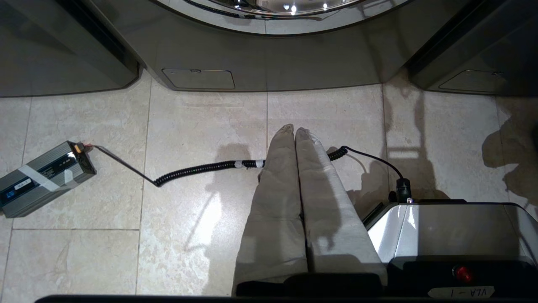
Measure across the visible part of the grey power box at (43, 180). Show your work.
Physical span ≈ 10.9 cm
Edge pixels: (32, 160), (53, 198)
Span in pixels = √((53 - 32)² + (198 - 160)²) = 43 px
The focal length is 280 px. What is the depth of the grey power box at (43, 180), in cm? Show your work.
Distance = focal length × physical span / span in pixels = 280 × 10.9 / 43 = 71.0 cm
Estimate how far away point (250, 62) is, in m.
0.605
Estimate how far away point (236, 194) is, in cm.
73.8
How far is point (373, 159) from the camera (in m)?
0.759
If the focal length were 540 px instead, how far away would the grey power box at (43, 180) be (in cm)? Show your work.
Distance = focal length × physical span / span in pixels = 540 × 10.9 / 43 = 136.9 cm
